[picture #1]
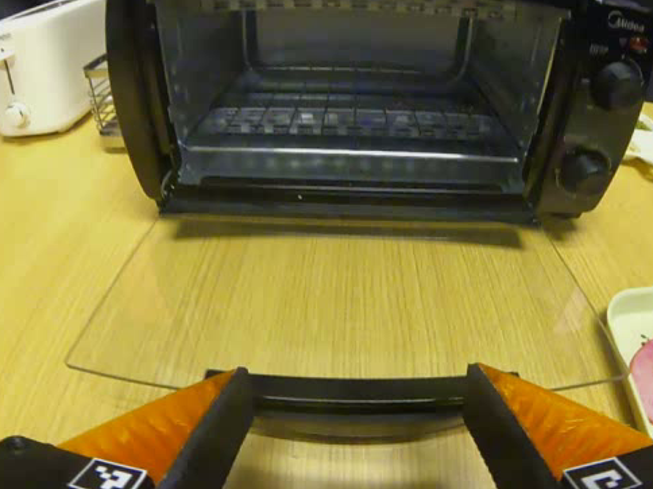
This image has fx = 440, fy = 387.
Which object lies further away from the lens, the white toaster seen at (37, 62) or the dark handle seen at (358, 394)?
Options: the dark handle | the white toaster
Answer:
the white toaster
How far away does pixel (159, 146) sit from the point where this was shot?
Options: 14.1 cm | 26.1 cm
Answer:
26.1 cm
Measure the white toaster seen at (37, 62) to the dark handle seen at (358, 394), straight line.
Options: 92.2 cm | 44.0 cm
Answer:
44.0 cm
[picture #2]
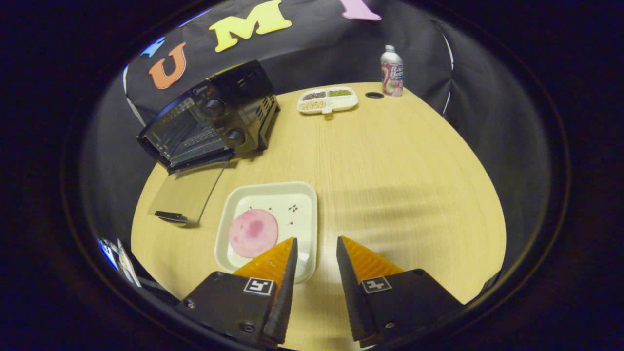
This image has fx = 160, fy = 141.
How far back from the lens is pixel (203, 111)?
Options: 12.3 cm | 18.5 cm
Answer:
18.5 cm
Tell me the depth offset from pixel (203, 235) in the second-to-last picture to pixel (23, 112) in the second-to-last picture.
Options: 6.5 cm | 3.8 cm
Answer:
6.5 cm
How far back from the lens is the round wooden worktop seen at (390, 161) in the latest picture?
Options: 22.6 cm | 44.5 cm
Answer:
22.6 cm
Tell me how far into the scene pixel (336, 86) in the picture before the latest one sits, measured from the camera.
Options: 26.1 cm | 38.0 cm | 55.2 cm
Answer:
38.0 cm
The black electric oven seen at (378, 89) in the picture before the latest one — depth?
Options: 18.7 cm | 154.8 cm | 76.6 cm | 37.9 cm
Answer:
37.9 cm
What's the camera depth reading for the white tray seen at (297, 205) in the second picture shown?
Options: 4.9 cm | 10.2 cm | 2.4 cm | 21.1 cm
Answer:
21.1 cm
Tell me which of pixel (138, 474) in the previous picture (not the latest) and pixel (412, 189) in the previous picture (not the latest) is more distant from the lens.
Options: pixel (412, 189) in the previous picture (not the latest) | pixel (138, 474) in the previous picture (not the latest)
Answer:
pixel (412, 189) in the previous picture (not the latest)
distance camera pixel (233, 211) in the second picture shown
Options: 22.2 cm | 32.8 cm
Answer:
22.2 cm
